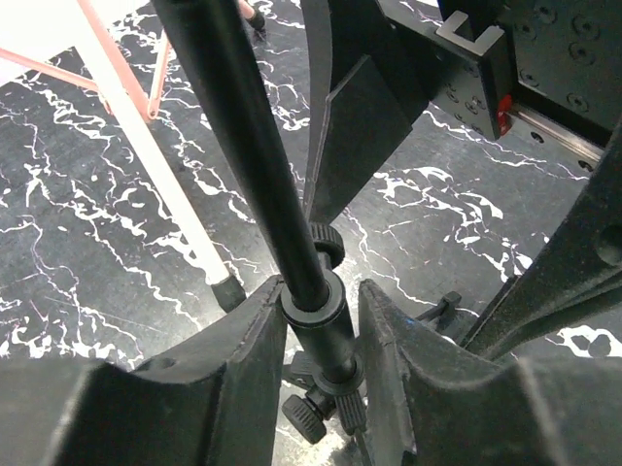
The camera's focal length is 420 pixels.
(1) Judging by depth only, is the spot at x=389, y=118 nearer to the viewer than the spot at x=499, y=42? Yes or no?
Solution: no
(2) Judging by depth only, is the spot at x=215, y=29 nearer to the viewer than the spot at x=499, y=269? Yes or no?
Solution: yes
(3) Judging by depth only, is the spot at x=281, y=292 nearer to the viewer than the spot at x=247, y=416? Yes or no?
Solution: no
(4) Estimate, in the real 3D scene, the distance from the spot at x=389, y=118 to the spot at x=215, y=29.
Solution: 12.2 centimeters
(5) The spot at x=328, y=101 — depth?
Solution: 15.2 centimeters
